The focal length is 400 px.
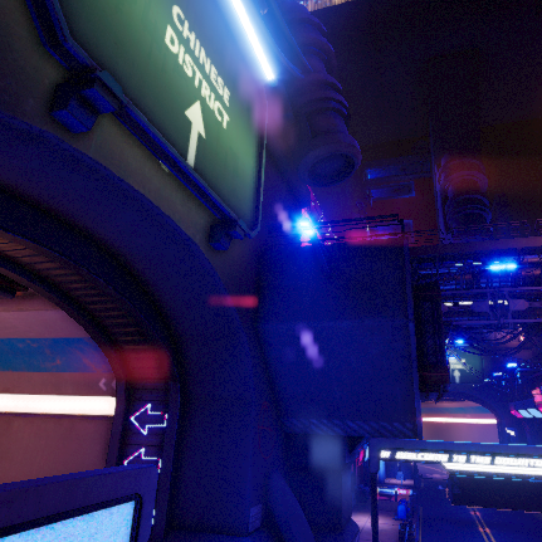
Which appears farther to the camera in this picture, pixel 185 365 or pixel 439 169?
pixel 439 169

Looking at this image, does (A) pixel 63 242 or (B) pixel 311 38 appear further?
(B) pixel 311 38

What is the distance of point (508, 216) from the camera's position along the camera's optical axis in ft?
228

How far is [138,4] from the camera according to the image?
25.0 ft

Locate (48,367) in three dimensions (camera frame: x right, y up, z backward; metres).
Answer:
(-8.32, -3.66, -15.69)

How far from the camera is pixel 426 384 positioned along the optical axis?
13.3m

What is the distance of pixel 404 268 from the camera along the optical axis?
12367mm

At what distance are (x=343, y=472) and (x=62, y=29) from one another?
15531 millimetres

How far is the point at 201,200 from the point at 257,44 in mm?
5584

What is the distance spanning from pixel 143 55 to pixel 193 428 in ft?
35.3

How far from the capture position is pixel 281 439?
48.9 feet

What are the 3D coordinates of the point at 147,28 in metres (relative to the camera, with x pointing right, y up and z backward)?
(-2.30, 4.59, -7.81)

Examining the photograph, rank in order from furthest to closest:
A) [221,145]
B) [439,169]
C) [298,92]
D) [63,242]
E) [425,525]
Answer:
[439,169] → [425,525] → [298,92] → [221,145] → [63,242]

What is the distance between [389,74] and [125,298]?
7682 cm

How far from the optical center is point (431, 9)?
66201 millimetres

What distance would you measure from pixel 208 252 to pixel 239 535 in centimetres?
830

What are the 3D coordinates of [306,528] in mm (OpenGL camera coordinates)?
(1177, -8359, -12922)

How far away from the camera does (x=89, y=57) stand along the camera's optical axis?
6.35 meters

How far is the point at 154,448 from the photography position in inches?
533

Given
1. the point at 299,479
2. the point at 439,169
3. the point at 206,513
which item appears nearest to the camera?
the point at 206,513

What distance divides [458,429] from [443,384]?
72.9m

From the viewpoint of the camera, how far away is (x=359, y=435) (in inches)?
564

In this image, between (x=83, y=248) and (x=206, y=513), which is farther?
(x=206, y=513)
